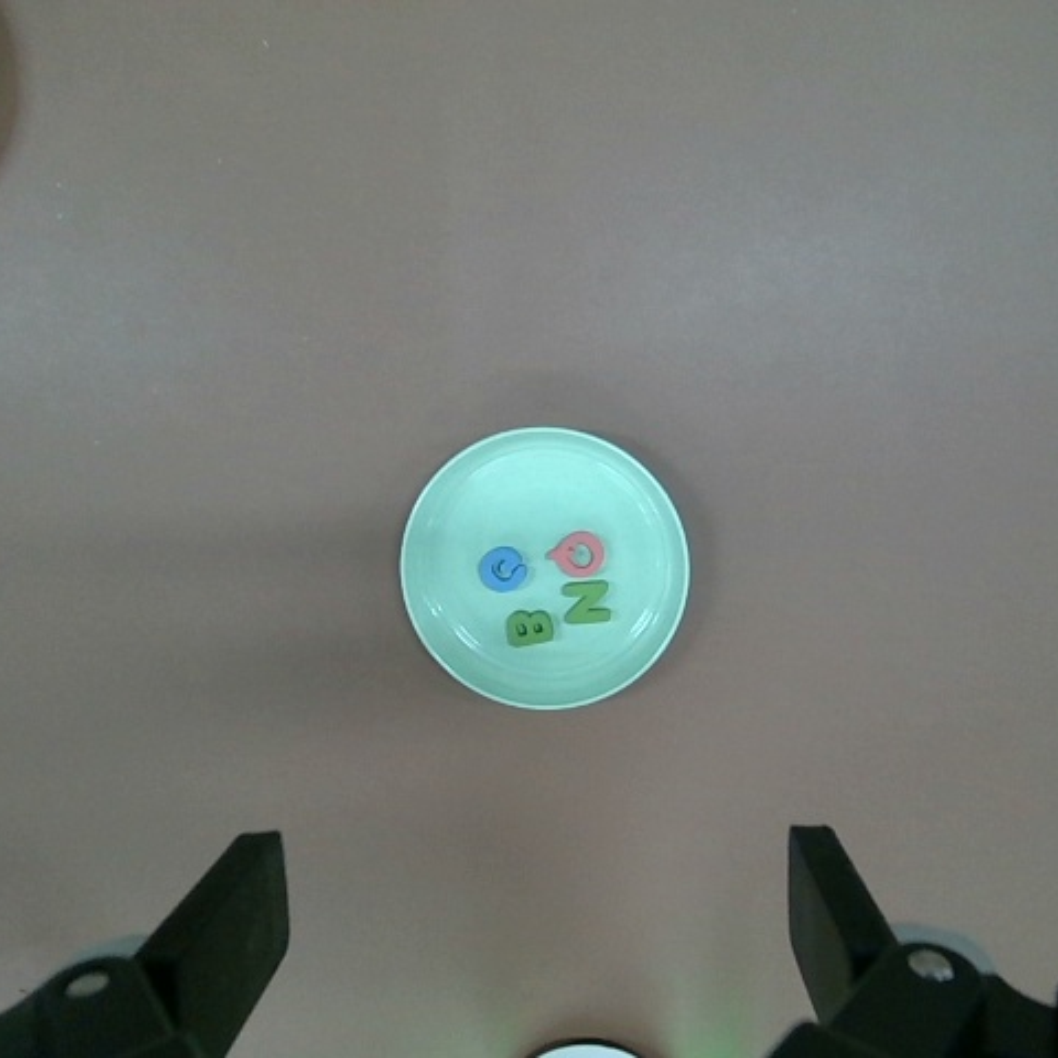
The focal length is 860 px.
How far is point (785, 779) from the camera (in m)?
0.63
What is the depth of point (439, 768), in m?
0.64
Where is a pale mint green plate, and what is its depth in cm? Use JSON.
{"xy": [452, 642], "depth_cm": 60.9}
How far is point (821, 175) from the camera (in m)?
0.56
